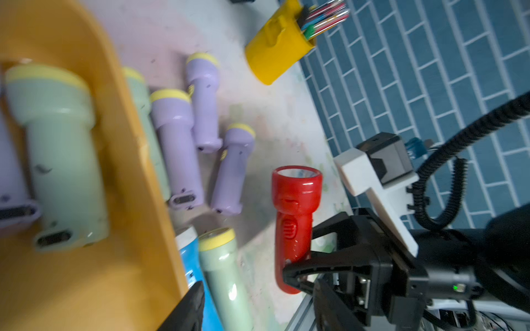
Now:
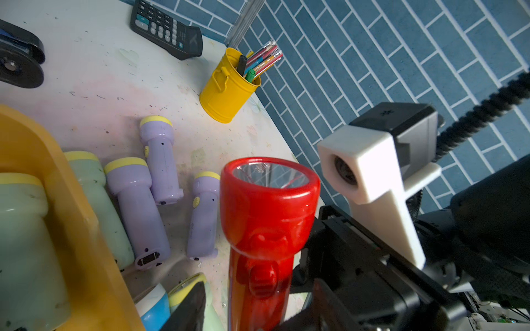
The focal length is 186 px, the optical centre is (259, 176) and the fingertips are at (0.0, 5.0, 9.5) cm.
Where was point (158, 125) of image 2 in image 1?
[207, 64]
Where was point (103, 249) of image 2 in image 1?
[151, 172]
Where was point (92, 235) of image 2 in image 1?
[142, 154]
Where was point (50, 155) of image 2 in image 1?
[108, 64]
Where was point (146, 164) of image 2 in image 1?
[190, 103]
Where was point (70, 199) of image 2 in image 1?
[122, 115]
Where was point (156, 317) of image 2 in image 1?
[188, 255]
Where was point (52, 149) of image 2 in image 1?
[111, 57]
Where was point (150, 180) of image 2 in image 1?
[193, 121]
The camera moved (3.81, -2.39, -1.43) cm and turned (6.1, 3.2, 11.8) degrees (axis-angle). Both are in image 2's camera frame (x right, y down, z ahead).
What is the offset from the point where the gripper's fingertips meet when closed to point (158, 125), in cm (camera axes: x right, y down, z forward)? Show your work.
Same point in image 1: (207, 64)
Lens distortion: small, but non-square pixels can throw off triangulation
Depth by eye ≈ 26.9 cm
Right of the camera ≈ -14.6 cm
Down from the camera ≈ -7.1 cm
Offset = (right, down, depth) - fingertips = (-14.6, -7.1, 26.9) - (0.0, 5.0, 9.5) = (-14.6, -12.1, 17.4) cm
Would the fingertips close on that exact spot? no
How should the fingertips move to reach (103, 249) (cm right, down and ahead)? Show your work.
Same point in image 1: (151, 172)
Lens distortion: small
Corrected for the turn = (151, 172) rotated by (-6.1, -3.2, -11.8) degrees = (139, 216)
Parallax in x = 139 - 103 = 36 px
Pixels from centre = 139 - 259 = -120 px
Depth = (focal length · move right - pixels from centre · move ahead) / parallax = (186 · 3.81 - (-120) · (-1.43)) / 36 = (708.66 - 171.6) / 36 = 537.06 / 36 = 14.9 cm
Right of the camera ≈ -12.5 cm
Down from the camera ≈ 5.4 cm
Offset = (right, down, depth) - fingertips = (-12.5, 5.4, 14.9) - (0.0, 5.0, 9.5) = (-12.5, 0.4, 5.4) cm
Would the fingertips close on that exact spot? no
